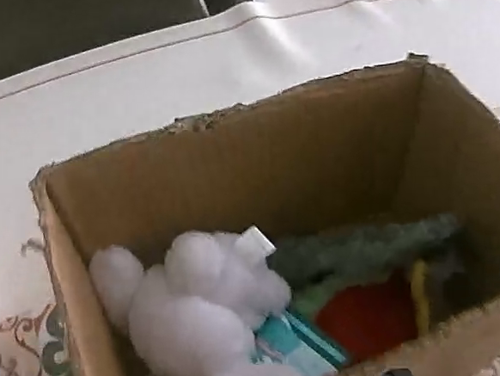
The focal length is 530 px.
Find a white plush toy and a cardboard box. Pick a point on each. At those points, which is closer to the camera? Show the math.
White plush toy: at (189, 314), depth ~ 27.6 cm
Cardboard box: at (399, 143), depth ~ 32.0 cm
Depths: 27.6 < 32.0
Answer: white plush toy
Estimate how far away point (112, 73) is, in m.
0.528
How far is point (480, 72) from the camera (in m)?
0.474
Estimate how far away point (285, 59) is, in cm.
51.1
